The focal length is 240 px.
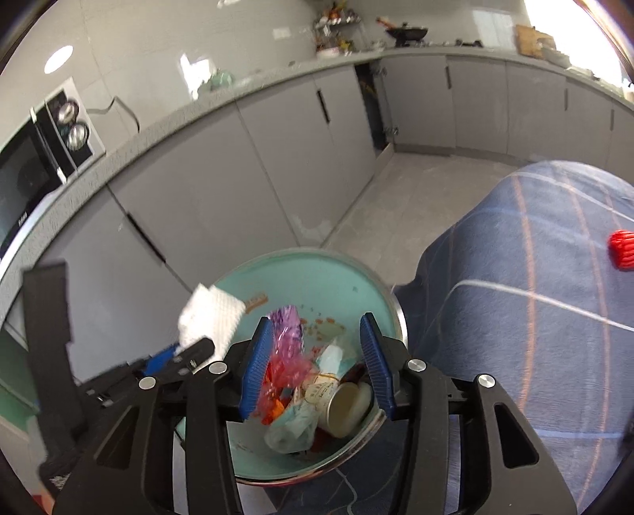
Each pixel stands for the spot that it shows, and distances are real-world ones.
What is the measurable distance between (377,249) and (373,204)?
0.337 meters

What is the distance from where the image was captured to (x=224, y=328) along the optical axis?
19.4 cm

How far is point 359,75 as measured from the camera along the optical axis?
4.190 feet

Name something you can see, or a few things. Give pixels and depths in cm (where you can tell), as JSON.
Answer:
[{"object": "pink wrapper", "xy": [288, 341], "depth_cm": 27.7}, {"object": "paper cup", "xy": [340, 404]}, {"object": "microwave", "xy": [24, 174]}, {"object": "blue checked tablecloth", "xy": [535, 297]}]

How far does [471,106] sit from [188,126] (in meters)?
1.524

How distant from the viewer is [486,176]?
1165 millimetres

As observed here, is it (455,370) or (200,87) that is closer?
(455,370)

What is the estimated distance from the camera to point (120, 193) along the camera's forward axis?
1.209 feet

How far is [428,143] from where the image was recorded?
1.413 metres

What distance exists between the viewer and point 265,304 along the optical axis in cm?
29.2

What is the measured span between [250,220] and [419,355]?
2.000ft

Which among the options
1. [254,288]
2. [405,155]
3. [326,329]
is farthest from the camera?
[405,155]

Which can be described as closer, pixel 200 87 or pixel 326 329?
pixel 326 329

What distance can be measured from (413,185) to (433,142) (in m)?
0.470

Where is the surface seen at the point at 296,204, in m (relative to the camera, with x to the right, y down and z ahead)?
(-0.060, -0.195, 0.847)

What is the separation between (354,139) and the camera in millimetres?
1078

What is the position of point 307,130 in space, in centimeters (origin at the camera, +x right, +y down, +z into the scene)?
(-2.4, -46.0, 78.8)

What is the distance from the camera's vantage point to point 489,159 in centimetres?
123.5
